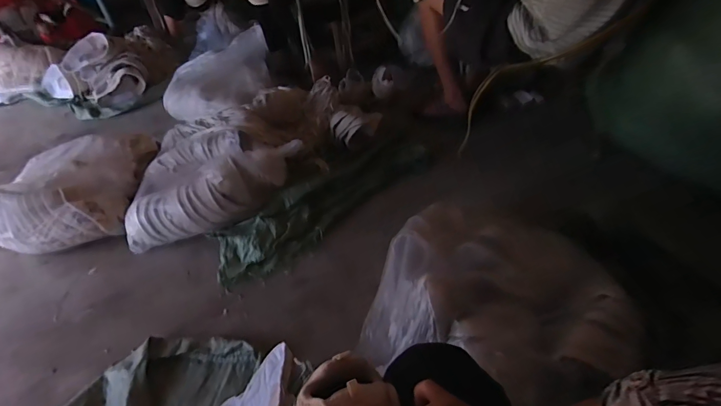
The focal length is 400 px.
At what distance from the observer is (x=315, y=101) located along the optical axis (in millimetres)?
1576

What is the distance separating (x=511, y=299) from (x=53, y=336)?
1.150 m

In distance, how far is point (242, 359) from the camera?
935 mm

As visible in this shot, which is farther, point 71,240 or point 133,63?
point 133,63

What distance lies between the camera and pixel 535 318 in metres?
0.770

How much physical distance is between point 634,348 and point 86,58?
249.7 centimetres

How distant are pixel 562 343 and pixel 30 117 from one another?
2.480 metres

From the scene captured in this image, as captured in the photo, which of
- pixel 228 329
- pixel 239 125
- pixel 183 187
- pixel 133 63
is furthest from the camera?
pixel 133 63

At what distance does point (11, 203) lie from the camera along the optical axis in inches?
45.52

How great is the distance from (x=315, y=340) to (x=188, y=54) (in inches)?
80.61

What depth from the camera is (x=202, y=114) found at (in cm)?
167.5

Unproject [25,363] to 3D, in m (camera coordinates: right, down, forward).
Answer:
(-0.844, 0.404, 1.006)

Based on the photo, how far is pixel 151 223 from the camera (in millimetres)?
1175

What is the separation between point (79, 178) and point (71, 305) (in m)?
0.400

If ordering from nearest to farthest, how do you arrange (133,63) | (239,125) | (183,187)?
(183,187)
(239,125)
(133,63)

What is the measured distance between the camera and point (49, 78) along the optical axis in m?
2.159

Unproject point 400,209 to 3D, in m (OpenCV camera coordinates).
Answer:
(0.115, 0.018, 1.139)

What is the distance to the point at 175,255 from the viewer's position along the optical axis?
123.2 cm

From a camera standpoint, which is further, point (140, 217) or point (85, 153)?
point (85, 153)

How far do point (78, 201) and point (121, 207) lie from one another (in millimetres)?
115

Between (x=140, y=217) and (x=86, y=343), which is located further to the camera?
(x=140, y=217)

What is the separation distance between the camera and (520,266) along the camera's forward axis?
34.43 inches

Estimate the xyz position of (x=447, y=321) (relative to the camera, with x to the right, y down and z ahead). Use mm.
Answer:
(163, 222, 751)
